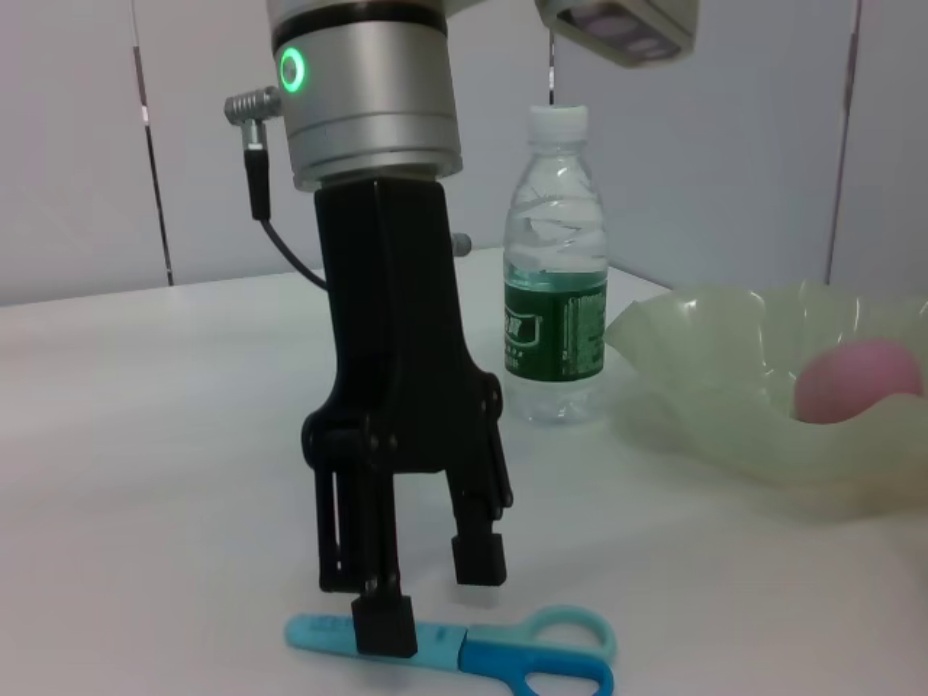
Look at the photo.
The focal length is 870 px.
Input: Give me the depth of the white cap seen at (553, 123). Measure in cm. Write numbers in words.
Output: forty-six centimetres
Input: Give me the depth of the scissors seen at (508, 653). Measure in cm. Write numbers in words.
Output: thirty-two centimetres
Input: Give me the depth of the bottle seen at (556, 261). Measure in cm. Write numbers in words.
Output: forty-seven centimetres
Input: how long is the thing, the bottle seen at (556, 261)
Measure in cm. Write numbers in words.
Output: eighteen centimetres
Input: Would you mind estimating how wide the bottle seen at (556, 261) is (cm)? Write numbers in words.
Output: six centimetres
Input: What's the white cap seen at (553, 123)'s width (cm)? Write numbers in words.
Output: two centimetres
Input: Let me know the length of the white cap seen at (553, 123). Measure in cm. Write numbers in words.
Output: three centimetres
